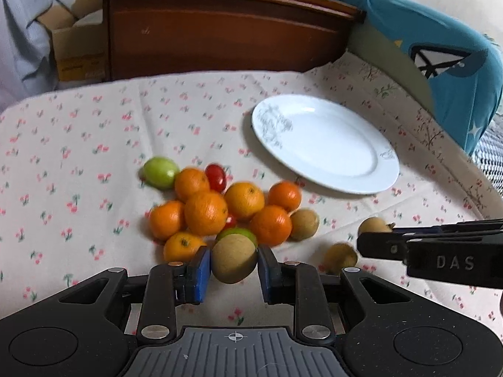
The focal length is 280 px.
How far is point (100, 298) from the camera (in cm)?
7.2
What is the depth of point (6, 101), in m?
0.402
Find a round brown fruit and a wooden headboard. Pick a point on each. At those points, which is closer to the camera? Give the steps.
Round brown fruit: at (232, 268), depth ≈ 14.0 cm
Wooden headboard: at (221, 31), depth ≈ 41.7 cm
Compare the depths: 14.0 < 41.7
Closer to the camera: round brown fruit
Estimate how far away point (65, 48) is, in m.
0.453
